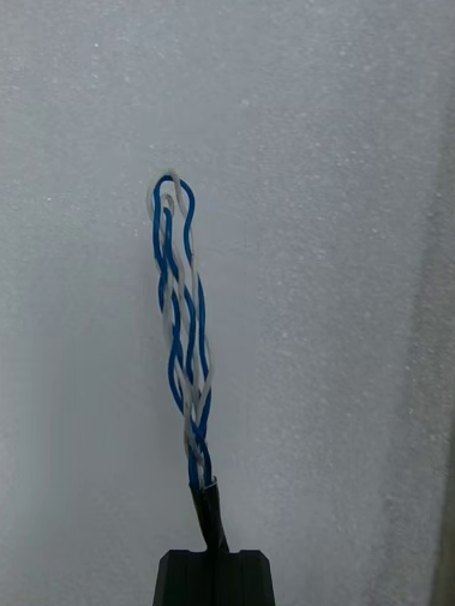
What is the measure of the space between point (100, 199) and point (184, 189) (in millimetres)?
20

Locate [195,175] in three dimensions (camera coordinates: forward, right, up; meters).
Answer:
(0.114, -0.008, 0.030)

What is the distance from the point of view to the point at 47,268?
117 millimetres

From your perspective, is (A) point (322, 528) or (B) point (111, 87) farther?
(A) point (322, 528)

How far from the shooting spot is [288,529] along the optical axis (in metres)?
0.131

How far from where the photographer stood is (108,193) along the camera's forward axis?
11.4cm

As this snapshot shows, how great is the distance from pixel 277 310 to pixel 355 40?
0.064m

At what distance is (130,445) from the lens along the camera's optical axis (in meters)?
0.125

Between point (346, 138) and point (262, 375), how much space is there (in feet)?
0.200

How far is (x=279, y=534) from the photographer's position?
0.131 metres

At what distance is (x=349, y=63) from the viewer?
0.364 ft

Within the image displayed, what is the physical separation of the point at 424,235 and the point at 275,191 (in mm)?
38

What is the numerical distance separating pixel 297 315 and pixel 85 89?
0.238 feet

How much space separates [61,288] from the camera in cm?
11.7

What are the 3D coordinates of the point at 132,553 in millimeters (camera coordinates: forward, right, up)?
(130, -27, -72)

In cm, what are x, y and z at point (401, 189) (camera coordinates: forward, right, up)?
(11.6, 4.2, 2.7)

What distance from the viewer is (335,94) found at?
112mm

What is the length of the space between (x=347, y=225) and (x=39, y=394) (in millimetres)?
90

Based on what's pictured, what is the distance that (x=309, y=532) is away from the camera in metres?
0.132
